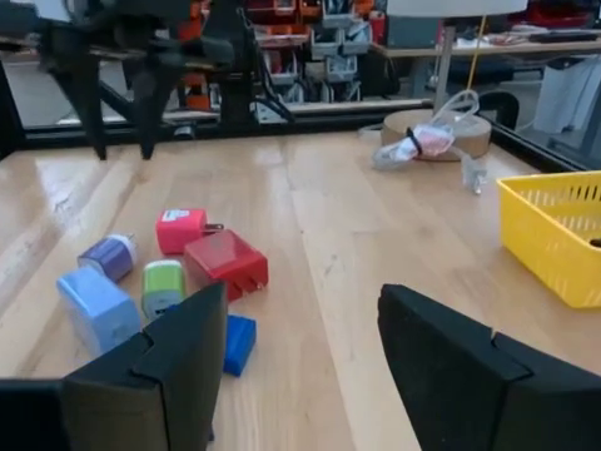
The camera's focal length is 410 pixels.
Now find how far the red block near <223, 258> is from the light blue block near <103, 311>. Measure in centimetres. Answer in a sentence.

The Euclidean distance from the light blue block near <103, 311> to the red block near <223, 258> measures 9.9 centimetres.

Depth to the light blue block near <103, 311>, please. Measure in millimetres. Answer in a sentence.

The light blue block near <103, 311> sits 234 millimetres from the camera.

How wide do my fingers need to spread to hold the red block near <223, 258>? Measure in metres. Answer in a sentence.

To fit around the red block near <223, 258>, the fingers should spread 0.052 metres.

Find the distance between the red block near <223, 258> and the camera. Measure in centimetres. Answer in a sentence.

Seen from the camera, the red block near <223, 258> lies at a depth of 30.7 centimetres.

